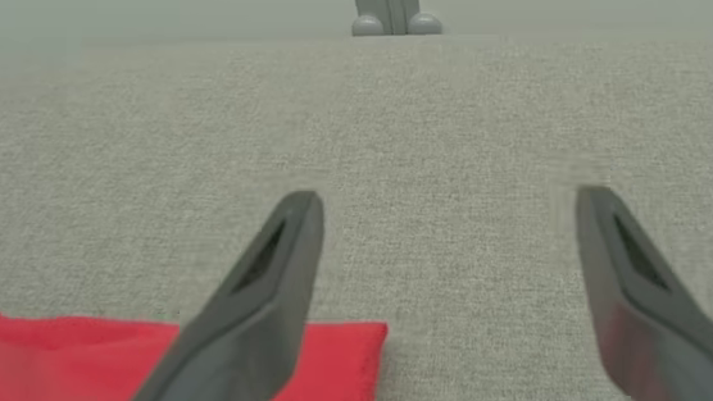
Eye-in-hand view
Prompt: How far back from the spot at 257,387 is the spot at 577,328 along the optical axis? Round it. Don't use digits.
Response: fifteen centimetres

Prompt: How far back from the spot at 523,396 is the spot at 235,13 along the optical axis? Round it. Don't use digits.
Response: fifty-six centimetres

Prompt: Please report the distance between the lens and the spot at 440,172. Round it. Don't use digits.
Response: thirty-one centimetres

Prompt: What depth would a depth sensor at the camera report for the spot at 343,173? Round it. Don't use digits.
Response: thirty-two centimetres

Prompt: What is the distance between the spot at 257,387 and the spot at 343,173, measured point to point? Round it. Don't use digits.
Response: twenty-four centimetres

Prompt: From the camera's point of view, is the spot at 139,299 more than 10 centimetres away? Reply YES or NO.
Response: YES

